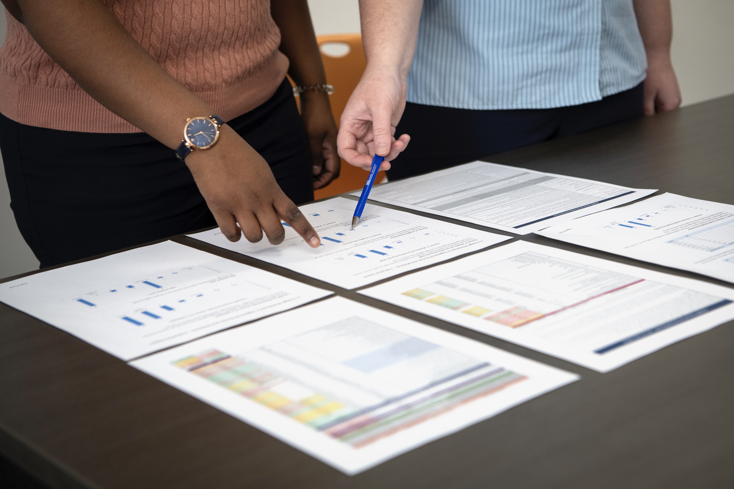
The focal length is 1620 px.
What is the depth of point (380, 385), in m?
1.36
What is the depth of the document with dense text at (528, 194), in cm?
178.6
